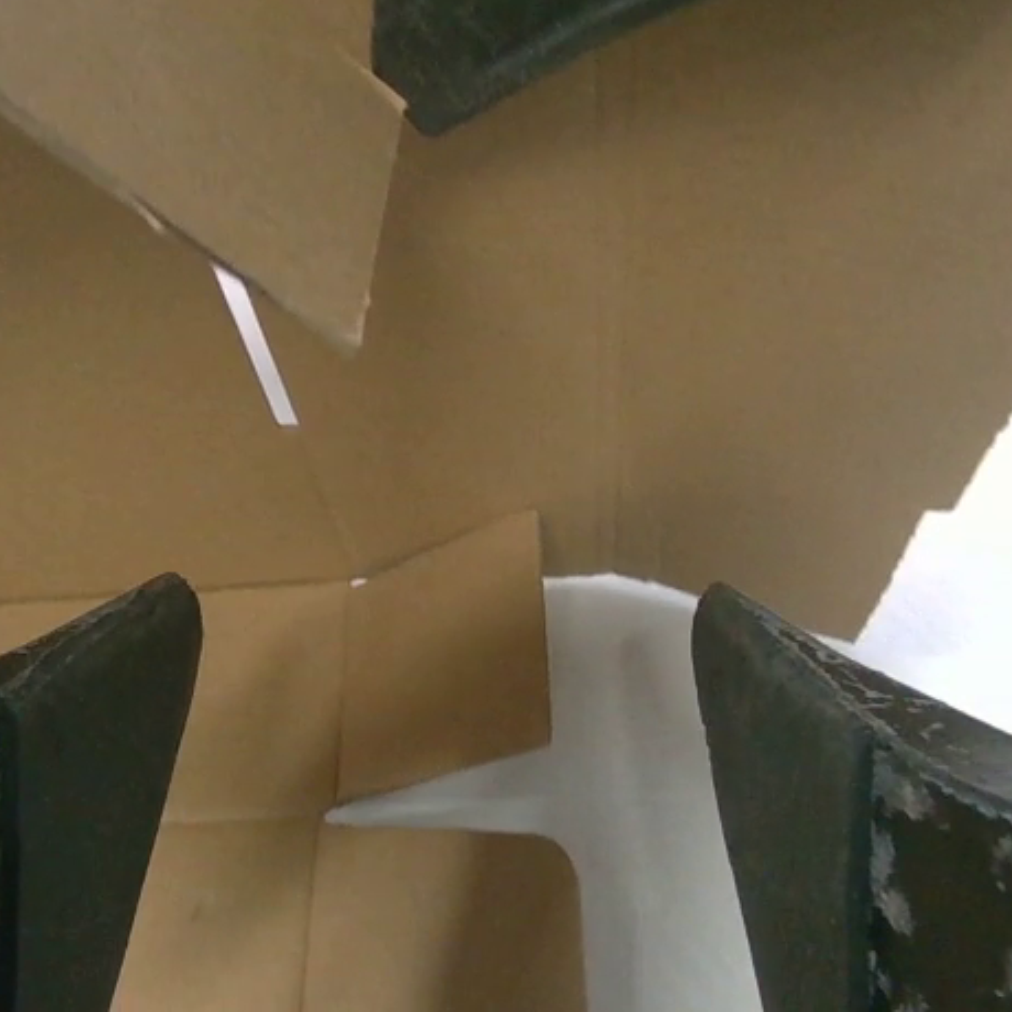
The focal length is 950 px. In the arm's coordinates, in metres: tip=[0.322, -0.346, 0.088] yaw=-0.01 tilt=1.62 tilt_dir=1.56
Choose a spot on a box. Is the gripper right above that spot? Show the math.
Box: at (658, 313)
Spot straight below the gripper: (484, 799)
Offset right in the image ≈ 0.036 m
Offset up in the image ≈ 0.031 m
Image right, in the arm's axes = (cos(yaw), sin(yaw)) = (cos(-0.01), sin(-0.01)) = (1.000, -0.010)
Image up, in the arm's axes = (-sin(yaw), cos(yaw)) = (0.010, 1.000)
Move = offset right · image right + offset up · image up = 0.036 · (1.000, -0.010) + 0.031 · (0.010, 1.000) = (0.036, 0.031) m
Target = tip + move = (0.322, -0.346) + (0.036, 0.031) = (0.358, -0.315) m
Distance to move = √(0.036² + 0.031²) = 0.048 m
Lined up (within 0.02 m)? 0.048 ≥ 0.02, so no
